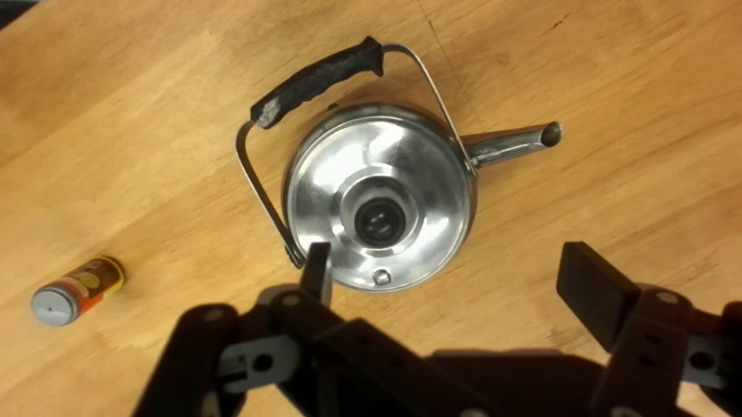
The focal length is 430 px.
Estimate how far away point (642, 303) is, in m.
0.113
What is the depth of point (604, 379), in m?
0.077
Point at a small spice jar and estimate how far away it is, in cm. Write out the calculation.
Pixel: (81, 289)
Edges: (67, 273), (88, 310)
Size in pixels = √((88 − 67)² + (310 − 273)²) = 43 px
Actual size ≈ 2.7 cm
Depth = focal length × actual size / size in pixels = 430 × 2.7 / 43 = 27.0 cm
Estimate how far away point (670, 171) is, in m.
0.293
